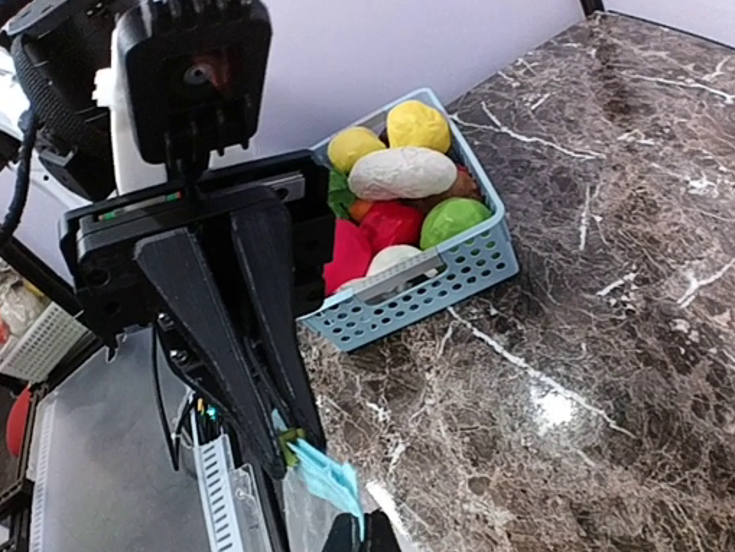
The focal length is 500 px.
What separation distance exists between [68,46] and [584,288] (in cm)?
40.6

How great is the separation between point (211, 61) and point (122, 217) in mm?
69

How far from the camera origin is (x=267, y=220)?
0.516ft

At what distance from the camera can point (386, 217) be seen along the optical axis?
48.3 centimetres

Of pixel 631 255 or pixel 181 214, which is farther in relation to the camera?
pixel 631 255

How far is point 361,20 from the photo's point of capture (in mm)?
639

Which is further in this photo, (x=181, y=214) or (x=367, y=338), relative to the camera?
(x=367, y=338)

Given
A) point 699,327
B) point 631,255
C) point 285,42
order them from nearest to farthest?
point 699,327
point 631,255
point 285,42

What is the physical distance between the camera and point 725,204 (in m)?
0.371

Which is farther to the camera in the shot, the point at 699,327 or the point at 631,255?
the point at 631,255

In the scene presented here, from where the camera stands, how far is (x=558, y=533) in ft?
0.950

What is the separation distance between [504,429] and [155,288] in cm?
30.3

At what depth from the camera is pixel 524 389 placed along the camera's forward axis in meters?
0.374

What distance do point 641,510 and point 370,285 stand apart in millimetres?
273

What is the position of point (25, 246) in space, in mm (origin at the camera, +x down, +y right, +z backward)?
(-48, -534, -645)

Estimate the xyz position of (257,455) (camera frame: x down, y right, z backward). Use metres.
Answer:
(0.052, -0.032, -0.134)

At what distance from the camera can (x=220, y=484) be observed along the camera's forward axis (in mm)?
456

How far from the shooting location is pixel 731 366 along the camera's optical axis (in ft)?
0.959

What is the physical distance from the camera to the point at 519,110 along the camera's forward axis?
0.611 meters

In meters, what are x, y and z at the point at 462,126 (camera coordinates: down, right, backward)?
(-0.205, 0.131, -0.652)

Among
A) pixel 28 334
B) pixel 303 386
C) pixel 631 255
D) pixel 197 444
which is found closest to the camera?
pixel 303 386

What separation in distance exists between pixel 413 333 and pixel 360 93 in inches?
15.81

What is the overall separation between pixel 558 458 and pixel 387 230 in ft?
0.856
